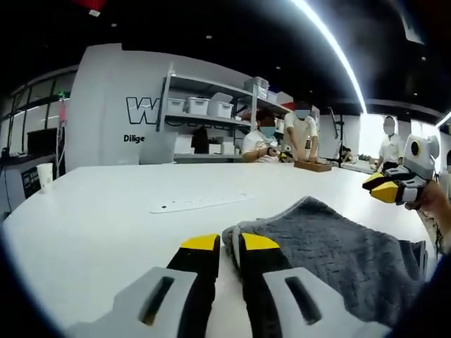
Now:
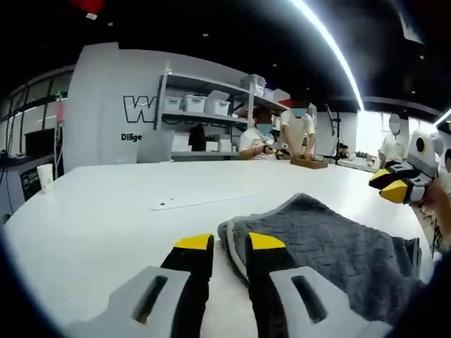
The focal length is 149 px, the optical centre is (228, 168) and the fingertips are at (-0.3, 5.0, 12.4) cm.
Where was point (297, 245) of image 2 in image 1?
[306, 251]
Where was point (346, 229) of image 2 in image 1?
[354, 233]
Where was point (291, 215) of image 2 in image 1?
[298, 219]
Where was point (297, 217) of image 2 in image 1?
[304, 222]
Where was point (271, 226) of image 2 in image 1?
[278, 231]
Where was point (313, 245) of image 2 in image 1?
[322, 251]
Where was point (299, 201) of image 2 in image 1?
[306, 205]
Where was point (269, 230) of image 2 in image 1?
[276, 235]
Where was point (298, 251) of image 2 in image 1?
[307, 258]
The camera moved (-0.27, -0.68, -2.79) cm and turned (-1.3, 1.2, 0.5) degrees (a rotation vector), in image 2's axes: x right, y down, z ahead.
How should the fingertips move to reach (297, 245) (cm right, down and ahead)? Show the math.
In image 1: (306, 251)
Lens distortion: too large to triangulate
Depth by eye: about 17.5 cm
Right of the camera: about 9.9 cm
Down from the camera: about 11.0 cm
From the fingertips = (right, down, depth) - fingertips = (9.9, 11.0, 17.5) - (-0.3, 5.0, 12.4) = (10.2, 6.0, 5.1) cm
Between the fingers? no
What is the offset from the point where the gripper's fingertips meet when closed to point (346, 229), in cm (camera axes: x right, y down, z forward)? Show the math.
In image 1: (354, 233)
Lens distortion: too large to triangulate
Depth by eye: about 19.7 cm
Right of the camera: about 22.2 cm
Down from the camera: about 11.5 cm
From the fingertips = (right, down, depth) - fingertips = (22.2, 11.5, 19.7) - (-0.3, 5.0, 12.4) = (22.5, 6.5, 7.3) cm
Between the fingers? no
